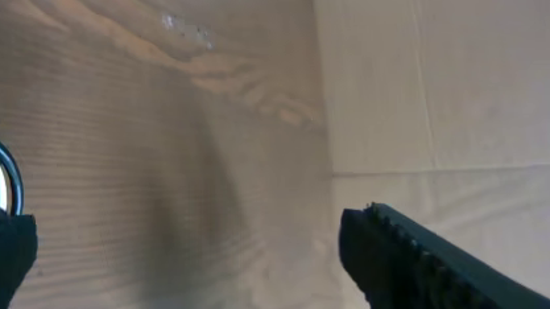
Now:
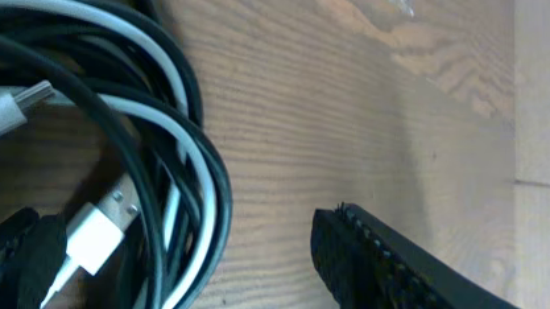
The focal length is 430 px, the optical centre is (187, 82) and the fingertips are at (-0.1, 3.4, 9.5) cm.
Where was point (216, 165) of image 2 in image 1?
[10, 161]
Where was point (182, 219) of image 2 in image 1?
out of view
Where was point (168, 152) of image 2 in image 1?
out of view
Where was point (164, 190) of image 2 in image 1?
out of view
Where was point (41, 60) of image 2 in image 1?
out of view
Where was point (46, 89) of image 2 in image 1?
out of view
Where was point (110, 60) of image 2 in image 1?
out of view
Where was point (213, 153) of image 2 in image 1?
[7, 153]
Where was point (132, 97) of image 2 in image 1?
out of view
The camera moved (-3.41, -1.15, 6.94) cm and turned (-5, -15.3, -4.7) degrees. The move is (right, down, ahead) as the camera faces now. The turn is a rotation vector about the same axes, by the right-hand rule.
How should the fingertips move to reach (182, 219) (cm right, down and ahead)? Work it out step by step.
Match in image 1: out of view, so can't triangulate
Estimated depth ≈ 12.0 cm
Right of the camera = (x - centre x) * depth / focal length = (182 - 187) * 12.0 / 430 = -0.1 cm
Down from the camera = (y - centre y) * depth / focal length = (219 - 82) * 12.0 / 430 = 3.8 cm
Offset = (right, down, depth) - fingertips = (-0.1, 3.8, 12.0) - (-0.1, 3.4, 9.5) = (0.0, 0.4, 2.5) cm
Between the fingers? no
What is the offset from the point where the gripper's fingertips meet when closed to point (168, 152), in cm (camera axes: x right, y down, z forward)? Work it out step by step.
Match in image 1: out of view, so can't triangulate
Estimated depth ≈ 11.5 cm
Right of the camera = (x - centre x) * depth / focal length = (168 - 187) * 11.5 / 430 = -0.5 cm
Down from the camera = (y - centre y) * depth / focal length = (152 - 82) * 11.5 / 430 = 1.9 cm
Offset = (right, down, depth) - fingertips = (-0.5, 1.9, 11.5) - (-0.1, 3.4, 9.5) = (-0.4, -1.5, 2.0) cm
Between the fingers? no
